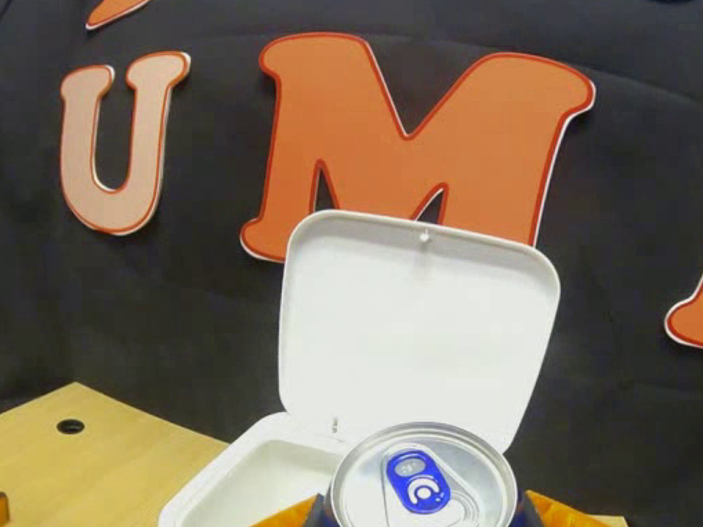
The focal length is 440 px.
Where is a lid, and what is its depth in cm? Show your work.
Position in the image: (416, 309)
Edge pixels: (280, 314), (544, 352)
Size in the image = √((544 - 280)² + (352 - 314)²) = 267 px
Real size ≈ 19.4 cm
Distance = focal length · real size / size in the image = 440 · 19.4 / 267 = 32.0 cm
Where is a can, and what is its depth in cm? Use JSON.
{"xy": [421, 491], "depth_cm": 11.8}
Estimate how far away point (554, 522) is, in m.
0.12
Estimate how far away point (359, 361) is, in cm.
32.0
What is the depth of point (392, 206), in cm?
44.2
